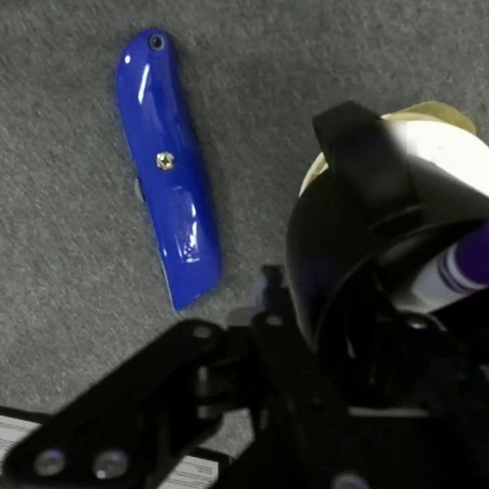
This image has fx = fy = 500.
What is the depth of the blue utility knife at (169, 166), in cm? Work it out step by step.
Actual size ≈ 13.7 cm
Endpoints: (135, 35), (202, 294)
Apparent size = √((202 − 135)² + (294 − 35)²) = 268 px
Depth = focal length × actual size / apparent size = 500 × 13.7 / 268 = 25.6 cm
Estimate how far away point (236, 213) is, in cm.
27.3
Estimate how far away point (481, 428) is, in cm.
8.3
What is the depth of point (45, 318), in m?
0.297
